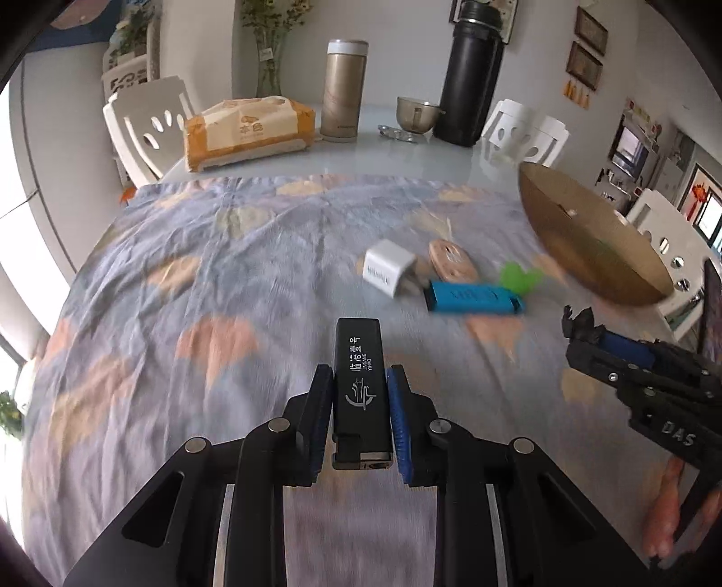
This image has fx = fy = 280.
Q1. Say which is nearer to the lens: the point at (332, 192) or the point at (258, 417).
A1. The point at (258, 417).

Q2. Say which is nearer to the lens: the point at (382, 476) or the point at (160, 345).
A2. The point at (382, 476).

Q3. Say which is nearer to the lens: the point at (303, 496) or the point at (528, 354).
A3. The point at (303, 496).

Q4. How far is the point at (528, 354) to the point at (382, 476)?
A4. 13.6 centimeters.

